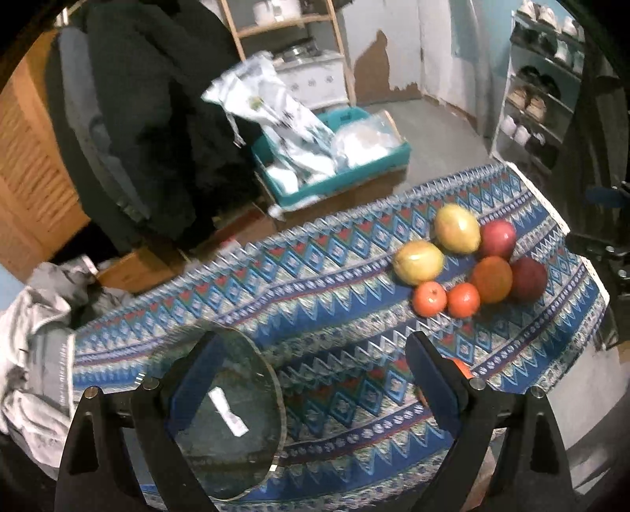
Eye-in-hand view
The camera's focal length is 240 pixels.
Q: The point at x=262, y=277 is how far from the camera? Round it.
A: around 13 inches
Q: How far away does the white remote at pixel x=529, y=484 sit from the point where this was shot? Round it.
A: not visible
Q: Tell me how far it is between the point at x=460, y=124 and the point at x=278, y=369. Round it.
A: around 67 inches
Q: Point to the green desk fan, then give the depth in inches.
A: not visible
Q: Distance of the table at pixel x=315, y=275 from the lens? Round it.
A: around 13 inches
